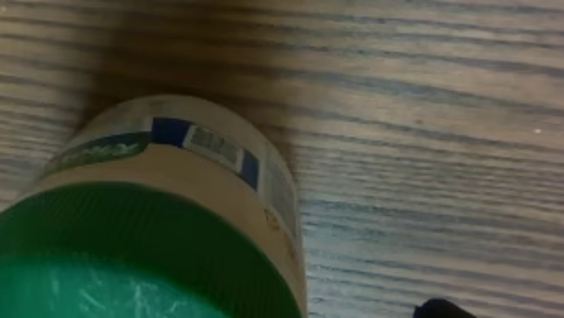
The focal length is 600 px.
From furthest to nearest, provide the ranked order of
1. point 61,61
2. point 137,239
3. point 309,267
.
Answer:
1. point 309,267
2. point 61,61
3. point 137,239

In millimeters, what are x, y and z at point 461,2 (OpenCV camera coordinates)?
(42, -37, 151)

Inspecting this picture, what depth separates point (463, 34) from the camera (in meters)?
0.15

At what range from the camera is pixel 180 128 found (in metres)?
0.13

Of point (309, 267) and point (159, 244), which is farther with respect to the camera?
point (309, 267)

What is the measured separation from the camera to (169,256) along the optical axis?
0.294ft

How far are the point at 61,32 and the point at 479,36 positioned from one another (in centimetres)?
10.4

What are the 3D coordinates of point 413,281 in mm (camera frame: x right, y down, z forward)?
(34, 33, 178)

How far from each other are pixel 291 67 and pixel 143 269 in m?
0.08

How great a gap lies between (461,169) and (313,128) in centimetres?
3.9

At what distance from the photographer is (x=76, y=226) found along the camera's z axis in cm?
9.0

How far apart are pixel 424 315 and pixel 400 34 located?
0.08 metres

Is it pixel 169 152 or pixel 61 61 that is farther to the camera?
pixel 61 61

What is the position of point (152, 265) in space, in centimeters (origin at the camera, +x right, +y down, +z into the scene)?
(-1.9, 1.5, 8.6)

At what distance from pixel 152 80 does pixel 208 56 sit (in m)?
0.02

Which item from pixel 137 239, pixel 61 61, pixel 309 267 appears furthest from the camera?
pixel 309 267

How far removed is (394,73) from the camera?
6.16 inches

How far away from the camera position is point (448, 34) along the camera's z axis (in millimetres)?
153

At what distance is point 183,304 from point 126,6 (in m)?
0.09

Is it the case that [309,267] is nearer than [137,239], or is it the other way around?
[137,239]

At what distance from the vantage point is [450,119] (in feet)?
0.53

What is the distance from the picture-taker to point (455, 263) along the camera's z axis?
17.6 centimetres

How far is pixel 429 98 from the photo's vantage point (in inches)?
6.26
